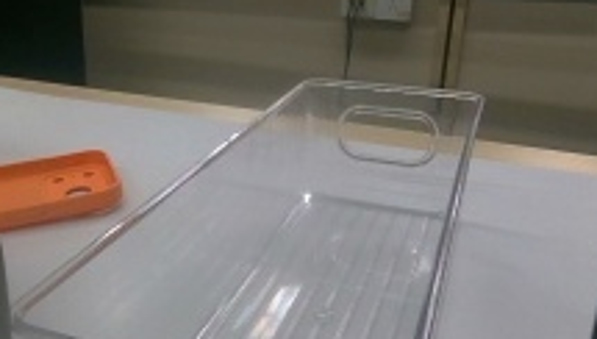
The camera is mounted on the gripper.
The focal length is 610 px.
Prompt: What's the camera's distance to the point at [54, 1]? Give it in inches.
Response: 55.6 inches

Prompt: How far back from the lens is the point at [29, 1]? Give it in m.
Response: 1.424 meters

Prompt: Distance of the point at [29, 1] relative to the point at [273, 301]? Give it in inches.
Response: 54.8 inches

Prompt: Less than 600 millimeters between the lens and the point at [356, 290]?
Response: Yes

